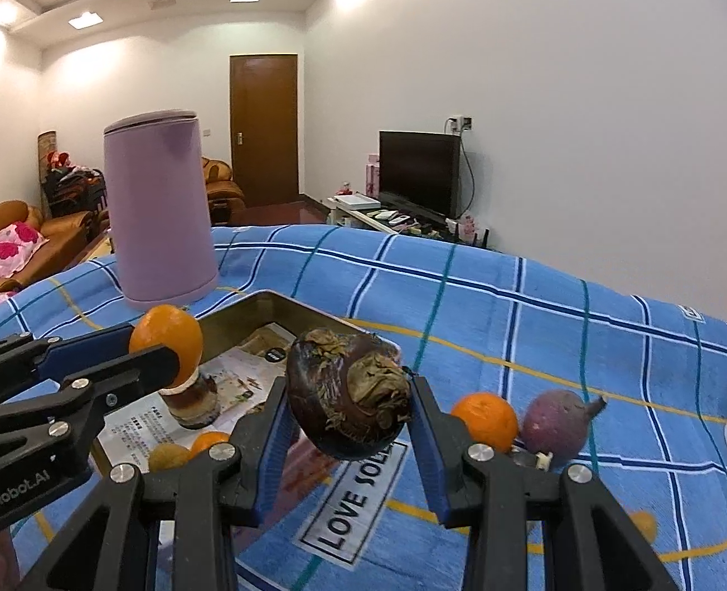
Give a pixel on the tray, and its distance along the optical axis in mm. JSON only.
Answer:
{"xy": [289, 304], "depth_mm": 291}

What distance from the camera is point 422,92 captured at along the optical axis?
1.861 metres

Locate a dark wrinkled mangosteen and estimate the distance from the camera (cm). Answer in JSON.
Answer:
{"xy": [347, 397], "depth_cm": 9.5}

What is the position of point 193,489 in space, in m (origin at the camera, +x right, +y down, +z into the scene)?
(-0.038, 0.043, 0.061)

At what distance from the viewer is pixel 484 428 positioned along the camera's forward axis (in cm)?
18.8

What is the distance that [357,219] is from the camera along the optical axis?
2232 millimetres

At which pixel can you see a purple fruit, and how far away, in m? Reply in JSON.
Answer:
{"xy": [559, 422], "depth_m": 0.175}

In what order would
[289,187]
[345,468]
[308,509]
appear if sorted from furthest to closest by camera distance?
[289,187] → [345,468] → [308,509]

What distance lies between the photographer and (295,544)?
0.143 m

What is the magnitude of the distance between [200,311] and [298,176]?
4288mm

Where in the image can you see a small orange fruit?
[643, 525]

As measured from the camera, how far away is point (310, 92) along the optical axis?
357.6 cm

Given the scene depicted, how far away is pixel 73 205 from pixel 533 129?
4170 mm

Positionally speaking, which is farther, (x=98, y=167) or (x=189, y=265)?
(x=98, y=167)

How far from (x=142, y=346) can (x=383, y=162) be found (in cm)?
224.5

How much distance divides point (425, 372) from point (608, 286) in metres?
1.238

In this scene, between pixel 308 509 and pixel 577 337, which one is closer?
pixel 308 509

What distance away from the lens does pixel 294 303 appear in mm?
285

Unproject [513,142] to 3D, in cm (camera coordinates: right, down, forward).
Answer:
(70.8, -71.0, 137.7)

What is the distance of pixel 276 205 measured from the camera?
4.277m

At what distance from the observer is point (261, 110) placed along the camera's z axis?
371.0 centimetres
